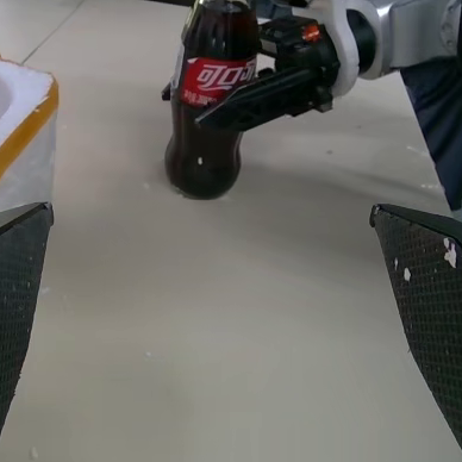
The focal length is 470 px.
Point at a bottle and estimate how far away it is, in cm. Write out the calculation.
Position in the image: (219, 38)
Edge pixels: (180, 51), (255, 64)
Size in the image = sqrt((255 - 180)**2 + (64 - 51)**2) = 76 px
Real size ~ 4.7 cm
Distance = focal length * real size / size in the image = 470 * 4.7 / 76 = 29.1 cm
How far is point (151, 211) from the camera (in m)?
0.331
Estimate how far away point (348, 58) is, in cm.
29.4
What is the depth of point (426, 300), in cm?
8.2
